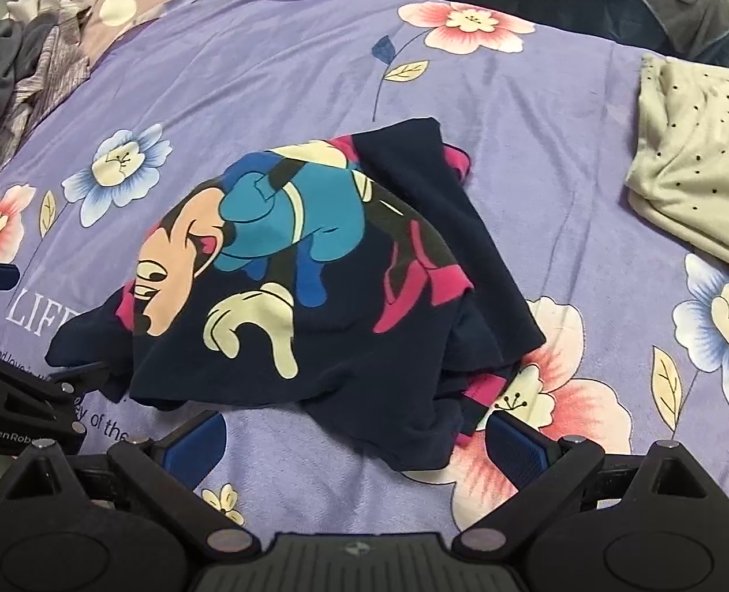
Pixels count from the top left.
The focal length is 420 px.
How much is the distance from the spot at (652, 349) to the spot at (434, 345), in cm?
17.2 centimeters
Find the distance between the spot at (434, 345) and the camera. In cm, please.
21.4 centimeters
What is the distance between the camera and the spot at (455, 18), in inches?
17.4 inches
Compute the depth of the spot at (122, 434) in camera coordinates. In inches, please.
11.0 inches
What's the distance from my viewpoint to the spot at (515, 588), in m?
0.044 meters
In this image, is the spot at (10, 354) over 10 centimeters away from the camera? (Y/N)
Y
